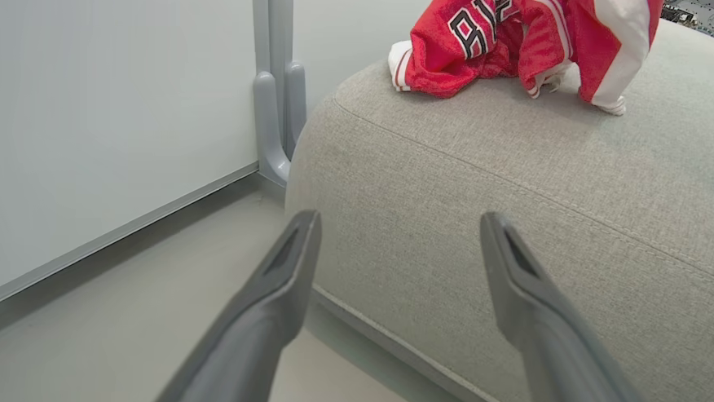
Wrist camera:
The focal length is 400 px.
Depth reading at the red lettered garment at 467,35? Tell me briefly. Answer: Around 35.7 centimetres.
Of the seat at 601,200 and the spot at 112,193, which sits deeper in the scene? Answer in a sentence. Answer: It would be the spot at 112,193.
How much distance separates the camera from the spot at 359,346? Tell me briefly. Answer: About 54.0 centimetres.
Is the spot at 24,118 or the spot at 304,24 the nearer one? Tell me briefly. Answer: The spot at 24,118.
If I'm looking through this camera, how far away is the spot at 139,313? Answer in a sentence. Answer: I'd say 55.0 centimetres.
